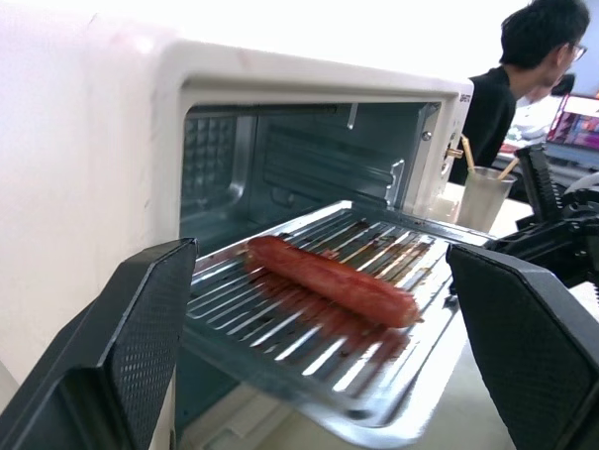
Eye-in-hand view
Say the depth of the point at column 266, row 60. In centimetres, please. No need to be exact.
12

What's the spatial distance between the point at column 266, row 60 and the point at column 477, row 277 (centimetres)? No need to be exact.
9

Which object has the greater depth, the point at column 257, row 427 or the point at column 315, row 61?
point at column 257, row 427

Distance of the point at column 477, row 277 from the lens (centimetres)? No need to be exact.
9

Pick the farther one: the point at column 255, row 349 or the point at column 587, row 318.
point at column 255, row 349

